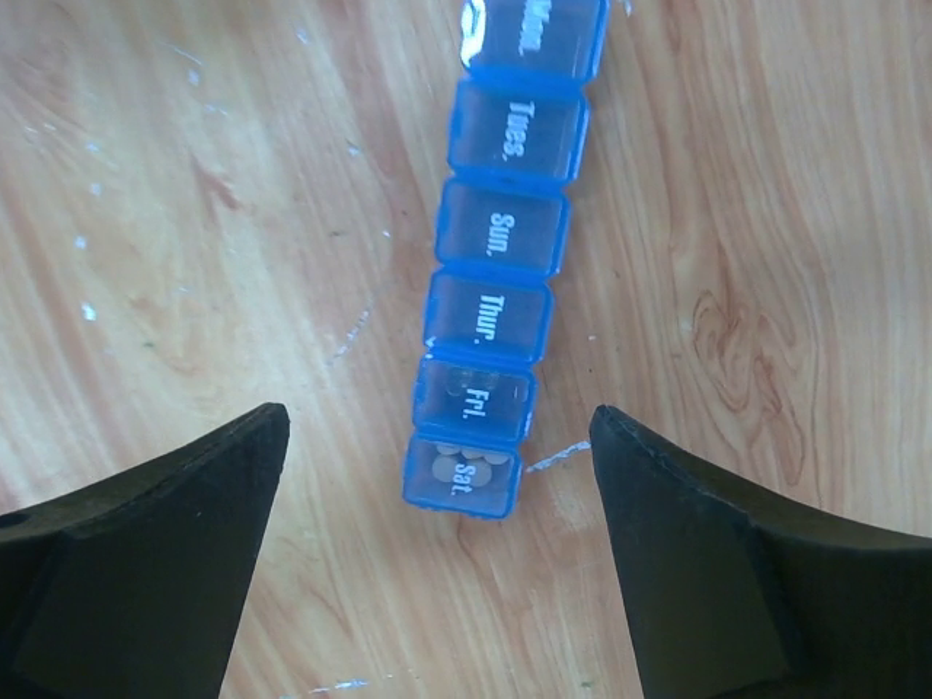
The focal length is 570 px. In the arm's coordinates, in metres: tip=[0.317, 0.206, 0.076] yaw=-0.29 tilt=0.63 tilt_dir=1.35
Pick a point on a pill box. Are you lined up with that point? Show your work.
Pill box: pixel (506, 232)
Going straight down, the gripper lands at: (447, 377)
Gap right in the picture ≈ 0.017 m
Gap up in the picture ≈ 0.047 m
Picture right, in the arm's axes = (cos(yaw), sin(yaw)) = (cos(-0.29), sin(-0.29)) = (0.958, -0.286)
Picture up, in the arm's axes = (-sin(yaw), cos(yaw)) = (0.286, 0.958)
Move = gap right * picture right + gap up * picture up = 0.017 * (0.958, -0.286) + 0.047 * (0.286, 0.958) = (0.030, 0.040) m
New position = tip + move = (0.317, 0.206) + (0.030, 0.040) = (0.347, 0.246) m
Length of the move = sqrt(0.030^2 + 0.040^2) = 0.050 m
Lined up (within 0.02 m)? 0.050 >= 0.02, so no
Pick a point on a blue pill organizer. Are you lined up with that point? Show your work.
Blue pill organizer: pixel (529, 51)
Going straight down, the gripper lands at: (447, 377)
Gap right in the picture ≈ 0.023 m
Gap up in the picture ≈ 0.098 m
Picture right, in the arm's axes = (cos(yaw), sin(yaw)) = (cos(-0.29), sin(-0.29)) = (0.958, -0.286)
Picture up, in the arm's axes = (-sin(yaw), cos(yaw)) = (0.286, 0.958)
Move = gap right * picture right + gap up * picture up = 0.023 * (0.958, -0.286) + 0.098 * (0.286, 0.958) = (0.050, 0.087) m
New position = tip + move = (0.317, 0.206) + (0.050, 0.087) = (0.367, 0.293) m
Length of the move = sqrt(0.050^2 + 0.087^2) = 0.100 m
Lined up (within 0.02 m)? 0.100 >= 0.02, so no
